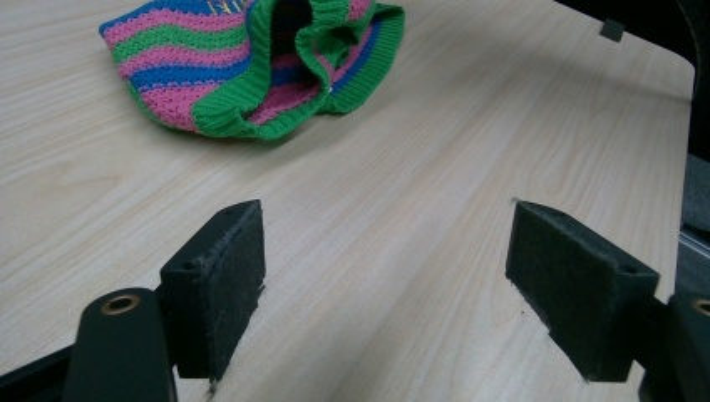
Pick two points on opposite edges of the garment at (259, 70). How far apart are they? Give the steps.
Real span ≈ 15.9 cm
Endpoints: (118, 70), (387, 70)
Span in the image = 387 - 118 = 269 px
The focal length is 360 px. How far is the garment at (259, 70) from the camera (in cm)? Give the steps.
Depth = focal length × real span / span in the image = 360 × 15.9 / 269 = 21.3 cm
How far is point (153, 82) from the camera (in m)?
0.173
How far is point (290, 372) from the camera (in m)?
0.127
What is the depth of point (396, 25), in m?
0.276
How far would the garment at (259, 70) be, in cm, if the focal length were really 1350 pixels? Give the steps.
Depth = focal length × real span / span in the image = 1350 × 15.9 / 269 = 79.8 cm
